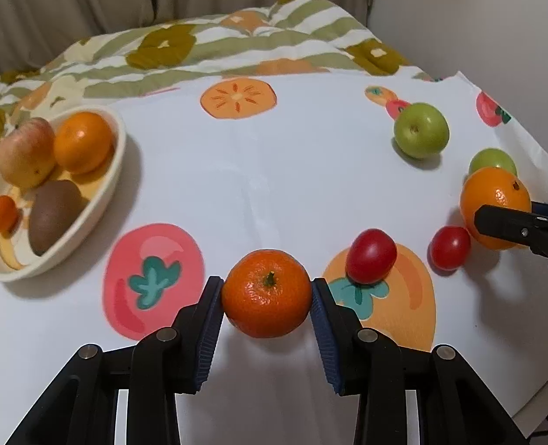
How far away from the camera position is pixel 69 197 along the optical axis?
15.4cm

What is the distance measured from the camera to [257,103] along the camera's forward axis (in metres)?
0.261

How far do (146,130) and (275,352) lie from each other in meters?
0.233

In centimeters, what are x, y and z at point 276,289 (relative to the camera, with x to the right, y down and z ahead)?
(0.1, 2.6, 10.3)

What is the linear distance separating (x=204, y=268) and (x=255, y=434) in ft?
0.361

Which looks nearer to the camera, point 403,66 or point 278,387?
point 278,387

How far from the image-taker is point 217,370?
13.6 cm

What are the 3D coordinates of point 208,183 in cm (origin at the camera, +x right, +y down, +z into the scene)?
(-5.1, -3.0, 20.5)

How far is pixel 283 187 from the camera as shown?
0.205 meters

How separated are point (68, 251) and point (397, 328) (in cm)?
22.8

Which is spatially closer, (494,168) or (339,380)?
(339,380)

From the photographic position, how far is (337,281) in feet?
0.547

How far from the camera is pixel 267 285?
103 millimetres

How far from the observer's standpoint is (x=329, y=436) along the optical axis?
11.5 centimetres

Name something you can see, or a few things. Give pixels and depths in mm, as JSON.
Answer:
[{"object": "cream bowl", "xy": [112, 176], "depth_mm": 165}, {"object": "striped green-and-orange quilt", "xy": [226, 45], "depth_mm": 639}, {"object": "small mandarin", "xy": [267, 298], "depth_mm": 101}]

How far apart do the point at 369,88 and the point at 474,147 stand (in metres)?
0.149

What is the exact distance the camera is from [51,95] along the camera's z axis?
594 mm

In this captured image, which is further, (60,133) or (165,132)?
(165,132)
